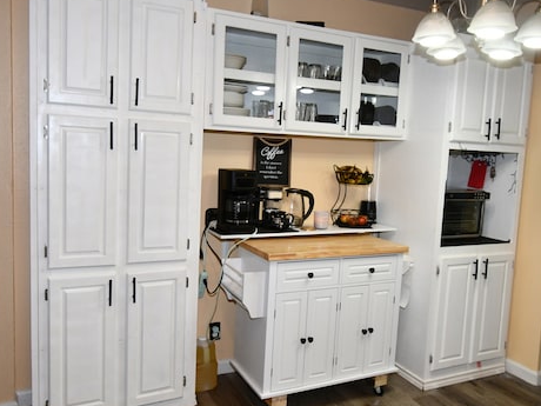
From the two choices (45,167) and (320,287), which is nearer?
(45,167)

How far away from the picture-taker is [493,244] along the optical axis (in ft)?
10.9

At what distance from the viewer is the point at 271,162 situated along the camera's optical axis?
3.20 m

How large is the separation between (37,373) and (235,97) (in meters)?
1.85

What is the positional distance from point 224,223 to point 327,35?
137 centimetres

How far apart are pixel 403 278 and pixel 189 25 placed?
218 centimetres

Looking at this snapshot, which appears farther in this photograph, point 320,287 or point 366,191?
point 366,191

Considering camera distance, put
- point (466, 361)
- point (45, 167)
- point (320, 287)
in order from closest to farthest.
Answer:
1. point (45, 167)
2. point (320, 287)
3. point (466, 361)

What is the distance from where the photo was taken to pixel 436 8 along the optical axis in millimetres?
1798

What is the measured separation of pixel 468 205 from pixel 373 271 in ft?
3.12

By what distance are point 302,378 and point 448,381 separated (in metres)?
1.15

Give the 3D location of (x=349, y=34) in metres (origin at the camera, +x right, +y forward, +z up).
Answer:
(0.52, 3.00, 1.10)

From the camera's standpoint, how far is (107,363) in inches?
99.3

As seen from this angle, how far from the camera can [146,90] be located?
2446 mm

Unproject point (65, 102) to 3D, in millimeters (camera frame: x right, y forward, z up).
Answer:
(-1024, 2297, 499)

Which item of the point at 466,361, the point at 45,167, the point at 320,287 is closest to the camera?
the point at 45,167

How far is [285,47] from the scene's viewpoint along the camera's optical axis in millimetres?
2841

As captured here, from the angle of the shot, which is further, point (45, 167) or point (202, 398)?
point (202, 398)

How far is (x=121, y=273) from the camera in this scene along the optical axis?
2.51m

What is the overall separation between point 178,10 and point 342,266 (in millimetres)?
1747

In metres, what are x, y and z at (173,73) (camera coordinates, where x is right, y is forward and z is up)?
(-0.53, 2.49, 0.70)

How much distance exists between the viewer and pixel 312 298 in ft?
9.09

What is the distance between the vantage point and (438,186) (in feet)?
10.0
